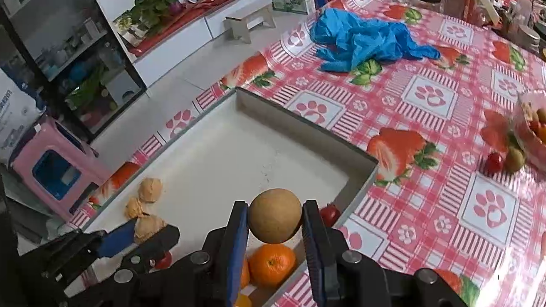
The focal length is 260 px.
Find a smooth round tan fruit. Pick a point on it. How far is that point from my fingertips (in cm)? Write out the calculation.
Where the fingertips would meet: pixel (275, 215), depth ≈ 12.9 cm
Smooth round tan fruit: pixel (274, 214), depth ≈ 10.7 cm
Forward = object depth − fingertip depth = 10.7 − 12.9 = -2.2 cm
Right of the fingertips ≈ -0.1 cm
Down from the fingertips ≈ -0.7 cm
Total distance = √(forward² + right² + down²) = √((-2.2)² + (-0.1)² + (-0.7)²) = 2.3 cm
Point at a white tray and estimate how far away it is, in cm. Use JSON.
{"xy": [243, 147], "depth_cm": 30.9}
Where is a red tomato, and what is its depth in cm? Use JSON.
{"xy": [329, 212], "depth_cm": 21.8}
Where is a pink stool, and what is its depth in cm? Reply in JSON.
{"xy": [61, 169], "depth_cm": 92.8}
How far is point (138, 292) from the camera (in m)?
0.061
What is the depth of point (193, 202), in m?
0.274
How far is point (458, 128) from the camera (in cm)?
26.2
